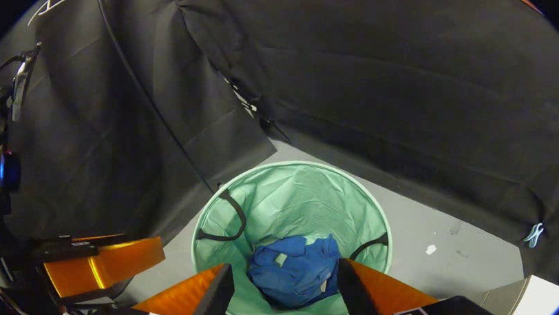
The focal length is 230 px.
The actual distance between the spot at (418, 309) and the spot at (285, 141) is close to 40 inches.
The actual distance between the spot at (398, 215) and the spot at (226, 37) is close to 42 inches.
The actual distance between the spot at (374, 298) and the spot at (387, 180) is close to 33 inches.
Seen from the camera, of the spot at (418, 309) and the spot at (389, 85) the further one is the spot at (389, 85).
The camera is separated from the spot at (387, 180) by 32 inches.
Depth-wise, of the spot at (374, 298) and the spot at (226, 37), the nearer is the spot at (374, 298).
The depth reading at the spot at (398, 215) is 30 inches.
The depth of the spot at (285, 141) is 42 inches.
